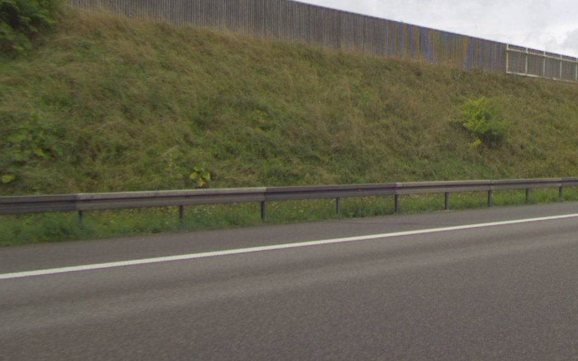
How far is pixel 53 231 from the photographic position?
11.5m

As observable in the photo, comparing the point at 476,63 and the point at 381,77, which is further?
the point at 476,63

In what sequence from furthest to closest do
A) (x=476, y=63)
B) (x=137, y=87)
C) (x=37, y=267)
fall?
(x=476, y=63)
(x=137, y=87)
(x=37, y=267)

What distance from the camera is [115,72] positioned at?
20.0 m

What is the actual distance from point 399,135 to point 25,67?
512 inches

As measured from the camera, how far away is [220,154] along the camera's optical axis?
18719 millimetres

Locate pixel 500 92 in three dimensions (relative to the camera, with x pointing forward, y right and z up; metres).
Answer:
(33.19, 11.85, 4.76)

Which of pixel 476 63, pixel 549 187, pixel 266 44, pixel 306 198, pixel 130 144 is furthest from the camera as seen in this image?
pixel 476 63

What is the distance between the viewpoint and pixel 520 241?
33.3 ft

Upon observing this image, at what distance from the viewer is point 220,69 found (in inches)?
910

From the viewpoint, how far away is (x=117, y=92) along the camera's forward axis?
19252 mm

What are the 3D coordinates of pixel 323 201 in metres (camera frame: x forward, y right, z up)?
(16.26, 0.93, -0.52)

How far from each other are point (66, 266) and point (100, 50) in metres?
13.7

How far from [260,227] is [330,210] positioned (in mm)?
3687

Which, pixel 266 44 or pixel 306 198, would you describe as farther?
pixel 266 44

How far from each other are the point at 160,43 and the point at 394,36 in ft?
46.7

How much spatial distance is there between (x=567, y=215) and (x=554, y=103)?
22668 millimetres

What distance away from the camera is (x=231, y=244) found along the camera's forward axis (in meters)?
10.4

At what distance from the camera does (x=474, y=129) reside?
2631cm

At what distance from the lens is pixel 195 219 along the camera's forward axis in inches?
537

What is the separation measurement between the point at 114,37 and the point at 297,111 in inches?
266

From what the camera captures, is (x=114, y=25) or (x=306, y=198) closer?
(x=306, y=198)

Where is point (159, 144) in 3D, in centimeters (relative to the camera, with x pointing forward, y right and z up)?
(1762, -350, 97)
